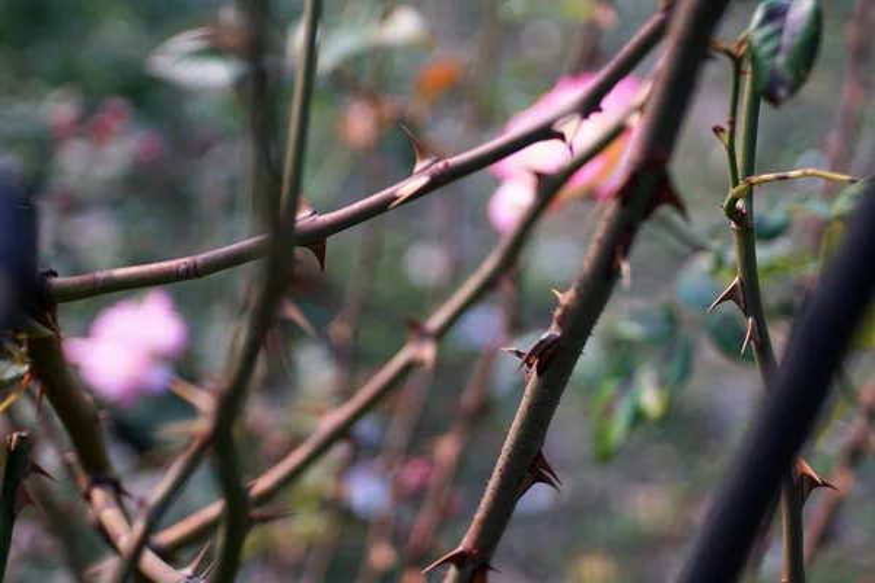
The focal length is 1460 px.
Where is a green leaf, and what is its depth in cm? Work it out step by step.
Position in the image: (614, 416)
Endpoints: (603, 462), (621, 379)
Size in the image = sqrt((621 - 603)^2 + (462 - 379)^2) = 85 px
Real size: about 4.0 cm
Distance = focal length * real size / size in the image = 1460 * 4.0 / 85 = 68.7 cm
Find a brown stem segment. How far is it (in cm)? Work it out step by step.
Position in the image: (371, 203)
Endpoints: (51, 299), (664, 32)
Size in the image = sqrt((664 - 51)^2 + (299 - 32)^2) = 669 px
Real size: about 21.0 cm
Distance = focal length * real size / size in the image = 1460 * 21.0 / 669 = 45.8 cm
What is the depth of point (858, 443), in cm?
79.6
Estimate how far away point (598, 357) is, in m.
0.734
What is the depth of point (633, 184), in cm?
44.4
